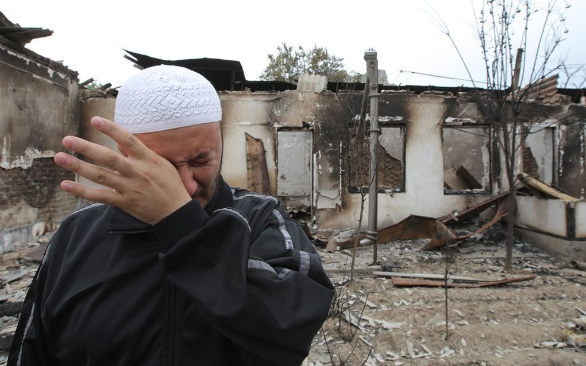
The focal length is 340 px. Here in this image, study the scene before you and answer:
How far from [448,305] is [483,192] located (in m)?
5.64

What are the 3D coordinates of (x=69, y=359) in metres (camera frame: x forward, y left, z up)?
(0.94, 0.62, -0.49)

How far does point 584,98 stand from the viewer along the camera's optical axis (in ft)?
30.7

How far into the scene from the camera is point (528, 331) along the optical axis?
12.3 ft

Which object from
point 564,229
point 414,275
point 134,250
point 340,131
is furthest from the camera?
point 340,131

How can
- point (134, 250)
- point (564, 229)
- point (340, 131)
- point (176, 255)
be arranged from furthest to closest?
1. point (340, 131)
2. point (564, 229)
3. point (134, 250)
4. point (176, 255)

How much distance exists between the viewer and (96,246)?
1.00 m

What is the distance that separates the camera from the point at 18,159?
21.8 ft

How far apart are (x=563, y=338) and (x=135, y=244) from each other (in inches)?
178

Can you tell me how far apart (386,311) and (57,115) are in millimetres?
8038

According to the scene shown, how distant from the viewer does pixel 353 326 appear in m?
3.95

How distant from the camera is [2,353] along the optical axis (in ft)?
11.3

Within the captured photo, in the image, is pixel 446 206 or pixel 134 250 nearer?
pixel 134 250

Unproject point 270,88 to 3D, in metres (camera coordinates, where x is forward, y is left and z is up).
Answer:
(11.01, 0.72, 3.08)

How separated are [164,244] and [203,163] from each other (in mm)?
298

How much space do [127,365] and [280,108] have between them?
8.31 meters

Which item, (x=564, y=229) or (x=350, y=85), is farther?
(x=350, y=85)

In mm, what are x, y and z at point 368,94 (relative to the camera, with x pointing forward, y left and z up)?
(6738, -1505, 1769)

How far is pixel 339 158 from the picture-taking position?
28.9 ft

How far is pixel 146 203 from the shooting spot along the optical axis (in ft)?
2.28

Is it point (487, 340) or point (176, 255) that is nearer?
point (176, 255)

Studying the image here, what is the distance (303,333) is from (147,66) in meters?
11.3

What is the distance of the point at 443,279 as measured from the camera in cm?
536
